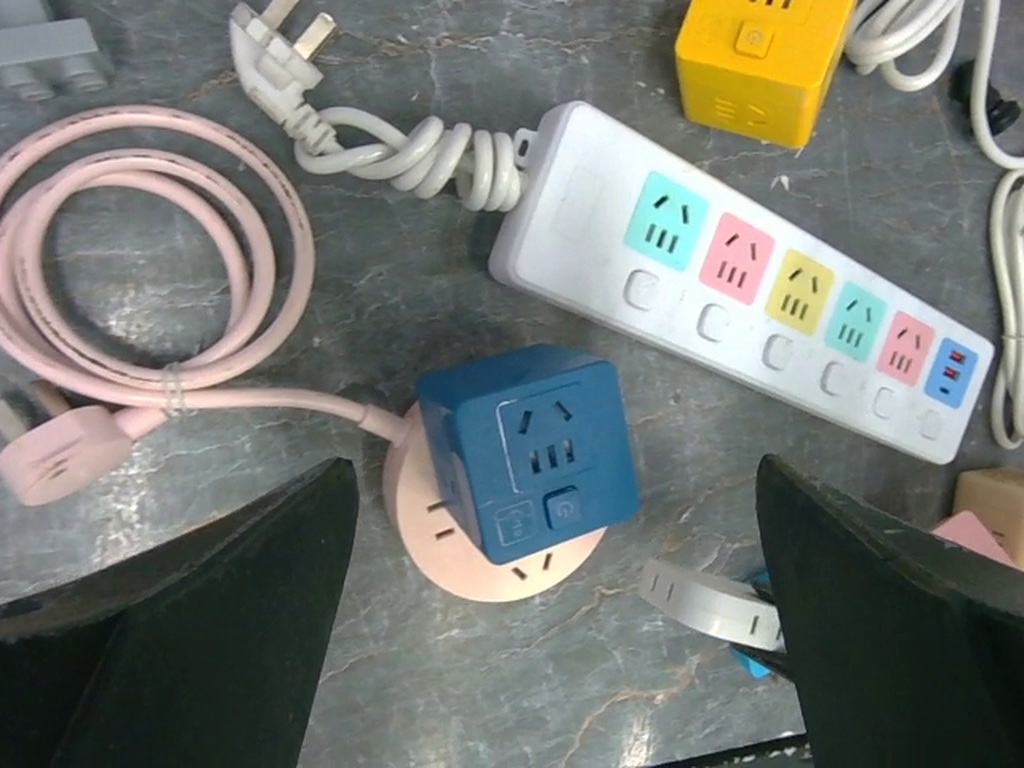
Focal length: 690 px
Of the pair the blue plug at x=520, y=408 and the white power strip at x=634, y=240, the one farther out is the white power strip.
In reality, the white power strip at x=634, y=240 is 0.077 m wide.
